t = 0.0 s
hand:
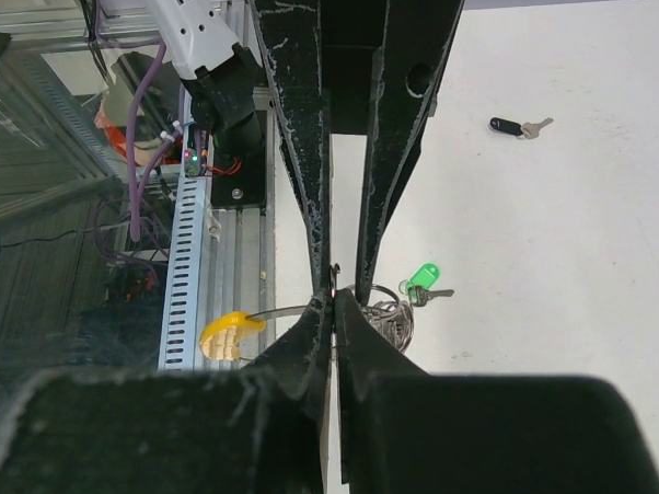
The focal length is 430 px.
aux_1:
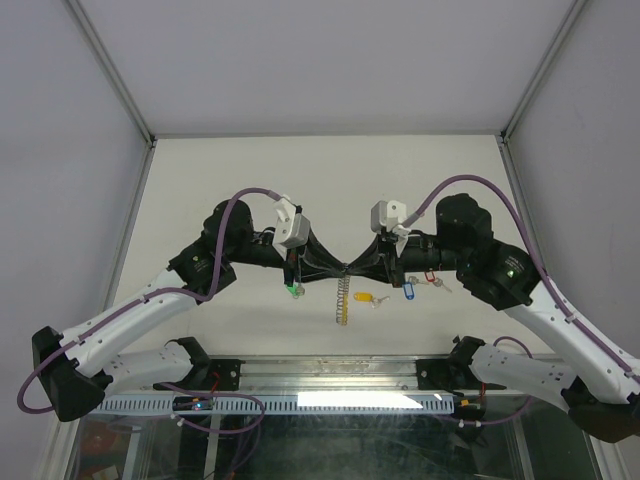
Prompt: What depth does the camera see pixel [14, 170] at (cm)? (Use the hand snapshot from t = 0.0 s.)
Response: 84.6

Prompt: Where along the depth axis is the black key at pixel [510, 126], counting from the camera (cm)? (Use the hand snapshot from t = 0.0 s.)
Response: 56.9

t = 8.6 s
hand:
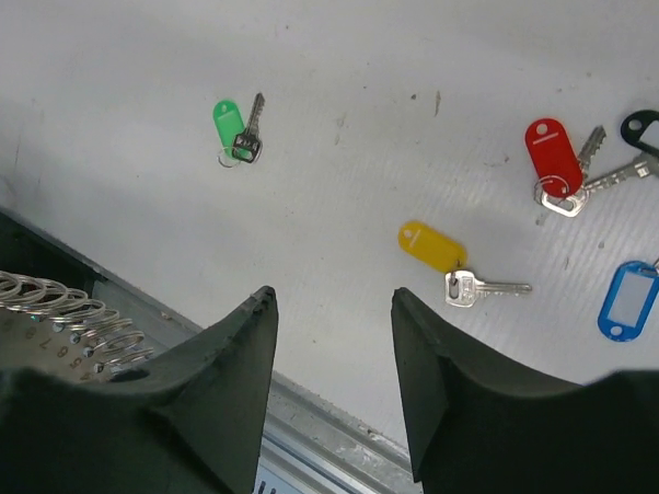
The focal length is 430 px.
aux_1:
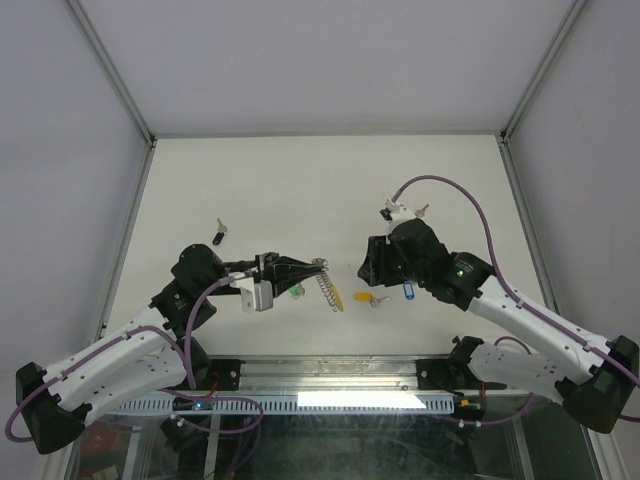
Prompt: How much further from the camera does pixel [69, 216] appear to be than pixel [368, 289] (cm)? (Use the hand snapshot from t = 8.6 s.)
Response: 12.3

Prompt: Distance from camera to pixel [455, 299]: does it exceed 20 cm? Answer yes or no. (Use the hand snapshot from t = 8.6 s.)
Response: Yes

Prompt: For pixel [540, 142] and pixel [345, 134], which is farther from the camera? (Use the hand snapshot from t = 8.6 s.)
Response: pixel [345, 134]

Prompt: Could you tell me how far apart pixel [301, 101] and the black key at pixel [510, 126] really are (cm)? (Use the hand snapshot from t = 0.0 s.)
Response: 52.2

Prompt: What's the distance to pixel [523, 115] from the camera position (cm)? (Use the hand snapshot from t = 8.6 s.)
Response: 25.4

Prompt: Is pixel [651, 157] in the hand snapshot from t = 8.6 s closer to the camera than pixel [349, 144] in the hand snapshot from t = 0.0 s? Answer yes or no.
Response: Yes

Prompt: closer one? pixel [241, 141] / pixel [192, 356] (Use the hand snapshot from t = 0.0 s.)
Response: pixel [192, 356]

